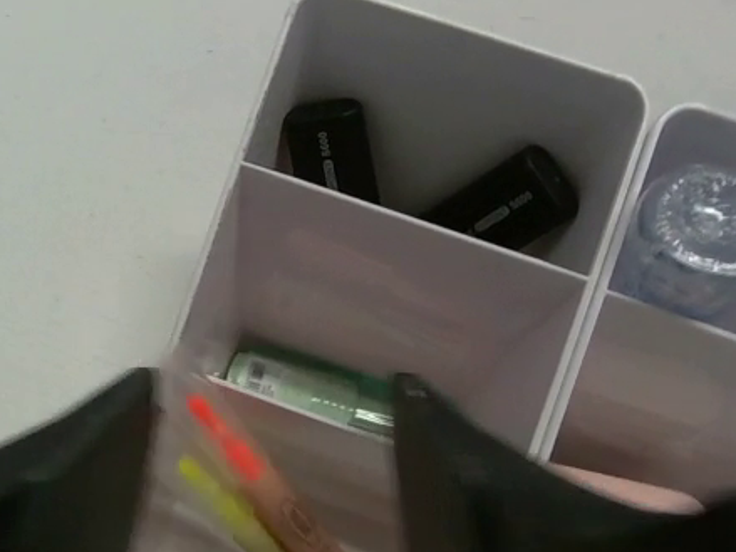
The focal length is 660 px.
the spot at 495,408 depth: 205 millimeters.
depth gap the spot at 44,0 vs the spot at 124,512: 229 millimeters.
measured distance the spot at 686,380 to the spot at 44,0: 353 millimeters.
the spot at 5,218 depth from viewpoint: 275 millimeters.
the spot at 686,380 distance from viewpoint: 188 millimeters.
